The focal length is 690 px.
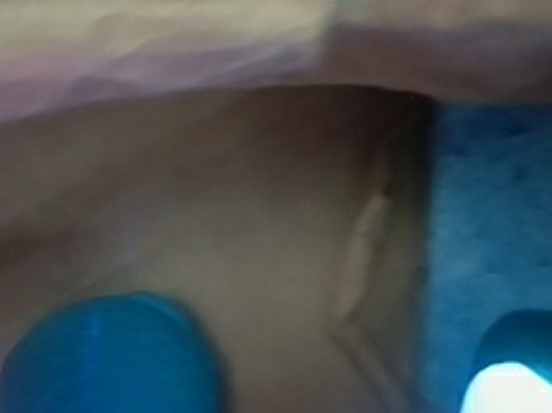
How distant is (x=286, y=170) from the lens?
0.151m

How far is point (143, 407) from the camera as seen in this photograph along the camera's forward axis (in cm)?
11.7

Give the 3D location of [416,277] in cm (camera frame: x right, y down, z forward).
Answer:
(2.8, 1.4, 14.2)

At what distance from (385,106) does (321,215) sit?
1.10 inches

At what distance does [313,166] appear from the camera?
15.1 centimetres

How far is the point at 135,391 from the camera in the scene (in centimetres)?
11.7

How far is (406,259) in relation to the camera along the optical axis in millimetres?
142

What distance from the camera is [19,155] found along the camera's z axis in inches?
5.02

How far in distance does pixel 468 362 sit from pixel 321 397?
35 mm

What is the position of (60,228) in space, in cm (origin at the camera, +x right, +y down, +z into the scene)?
(-4.5, 0.5, 14.1)

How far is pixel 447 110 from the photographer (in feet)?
0.428

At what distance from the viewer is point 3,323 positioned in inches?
5.59

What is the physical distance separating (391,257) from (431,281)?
0.043ft

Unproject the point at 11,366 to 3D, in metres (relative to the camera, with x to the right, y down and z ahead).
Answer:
(-0.046, 0.029, 0.118)

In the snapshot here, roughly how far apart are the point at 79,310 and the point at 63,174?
0.099ft

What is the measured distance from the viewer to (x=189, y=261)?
0.149 meters
